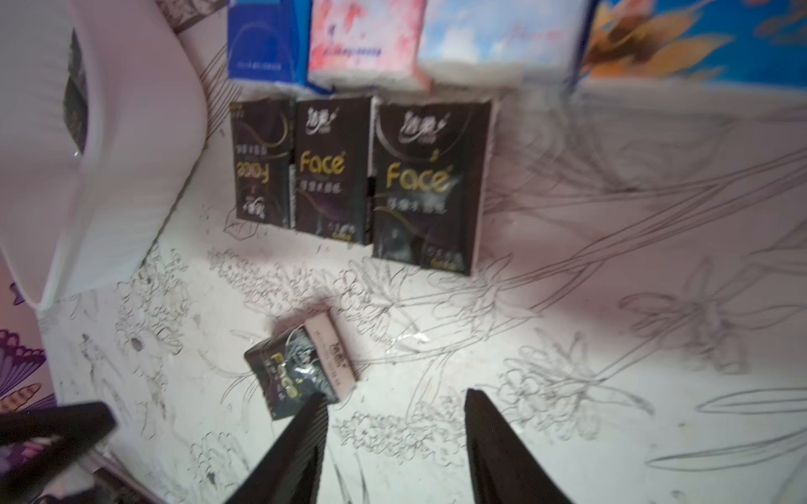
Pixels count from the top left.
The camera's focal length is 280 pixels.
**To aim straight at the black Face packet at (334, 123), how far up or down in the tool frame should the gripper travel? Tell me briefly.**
That's 7.7 centimeters up, gripper frame.

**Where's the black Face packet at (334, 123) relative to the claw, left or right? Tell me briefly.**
I'm going with left.

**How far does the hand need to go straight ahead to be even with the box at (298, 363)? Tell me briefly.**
The box at (298, 363): 5.4 centimeters.

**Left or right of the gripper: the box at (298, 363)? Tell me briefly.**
I'd say left.

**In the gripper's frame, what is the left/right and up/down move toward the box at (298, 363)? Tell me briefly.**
Move the gripper 5.7 centimeters left and 3.9 centimeters down.

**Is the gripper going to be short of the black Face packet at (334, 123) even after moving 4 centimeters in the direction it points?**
yes

